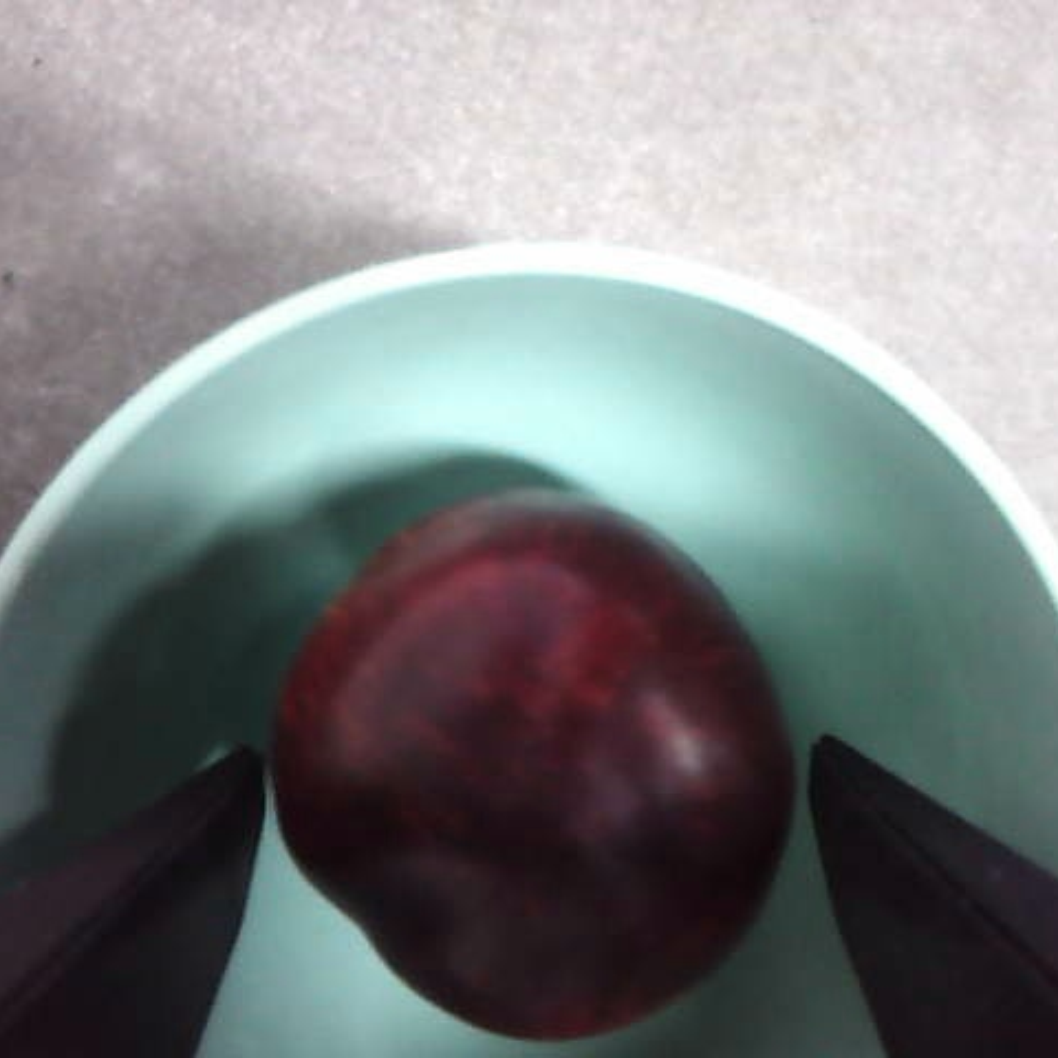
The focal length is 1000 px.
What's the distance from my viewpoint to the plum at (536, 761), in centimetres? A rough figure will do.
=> It's roughly 10 centimetres from the lens.
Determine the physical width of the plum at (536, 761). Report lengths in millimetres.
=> My estimate is 57 millimetres.
